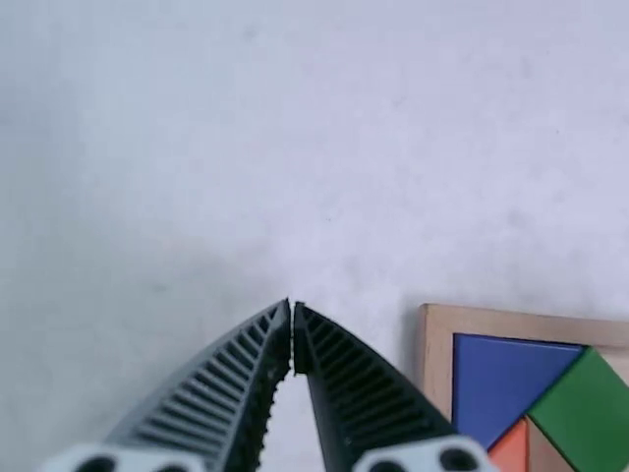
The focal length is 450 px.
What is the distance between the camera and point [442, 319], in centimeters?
~15.4 cm
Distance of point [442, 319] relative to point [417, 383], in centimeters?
~2.4 cm
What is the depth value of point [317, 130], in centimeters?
~17.1 cm
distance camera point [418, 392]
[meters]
~0.096 m
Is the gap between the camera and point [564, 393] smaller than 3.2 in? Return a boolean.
false
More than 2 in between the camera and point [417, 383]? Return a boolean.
true
